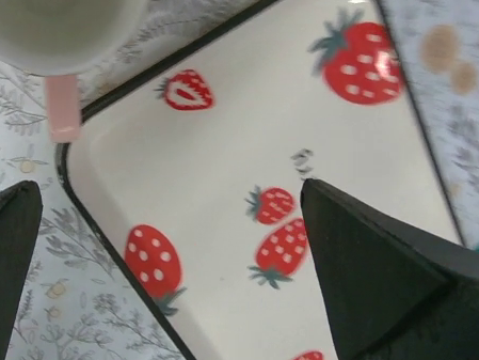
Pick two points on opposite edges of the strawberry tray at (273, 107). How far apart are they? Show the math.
Real size ≈ 26.8 cm
Opposite edges: (139, 292), (418, 120)
Apparent size = √((418 − 139)² + (292 − 120)²) = 328 px
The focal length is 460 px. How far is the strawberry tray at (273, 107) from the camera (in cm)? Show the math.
Depth = focal length × real size / apparent size = 460 × 26.8 / 328 = 37.6 cm
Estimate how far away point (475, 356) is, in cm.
6.4
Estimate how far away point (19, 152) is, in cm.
31.2
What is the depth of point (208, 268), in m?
0.371
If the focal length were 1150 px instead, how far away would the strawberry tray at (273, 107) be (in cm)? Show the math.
Depth = focal length × real size / apparent size = 1150 × 26.8 / 328 = 94.0 cm
